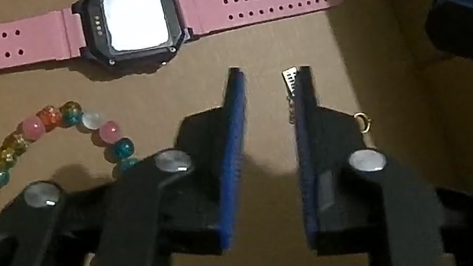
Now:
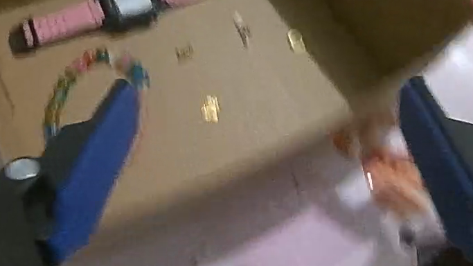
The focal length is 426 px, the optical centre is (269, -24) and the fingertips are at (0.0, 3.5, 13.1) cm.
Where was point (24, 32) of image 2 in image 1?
out of view
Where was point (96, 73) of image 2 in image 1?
[59, 145]
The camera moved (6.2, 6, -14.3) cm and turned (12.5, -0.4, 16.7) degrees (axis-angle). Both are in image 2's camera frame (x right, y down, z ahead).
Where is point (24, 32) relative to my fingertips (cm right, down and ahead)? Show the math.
Same point in image 1: out of view, so can't triangulate
Depth by eye ~ 27.8 cm
Right of the camera ~ -18.3 cm
Down from the camera ~ 4.2 cm
Offset = (right, down, depth) - fingertips = (-18.3, 4.2, 27.8) - (0.0, 3.5, 13.1) = (-18.3, 0.7, 14.7) cm
Between the fingers? no
